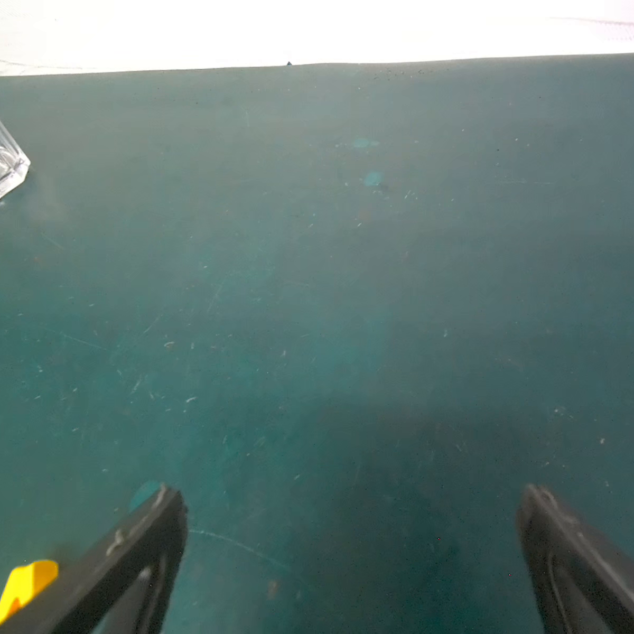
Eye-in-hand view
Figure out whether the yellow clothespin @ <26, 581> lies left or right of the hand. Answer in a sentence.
Horizontally, the yellow clothespin @ <26, 581> is offset from the gripper to the left.
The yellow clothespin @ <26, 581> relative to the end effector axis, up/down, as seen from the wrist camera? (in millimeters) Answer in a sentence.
In the wrist camera image, the vertical offset of the yellow clothespin @ <26, 581> from the gripper's pointing line is 50 millimetres down.
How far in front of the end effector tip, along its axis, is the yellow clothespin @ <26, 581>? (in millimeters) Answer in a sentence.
The approach depth from the fingertips to the yellow clothespin @ <26, 581> is about 11 millimetres.
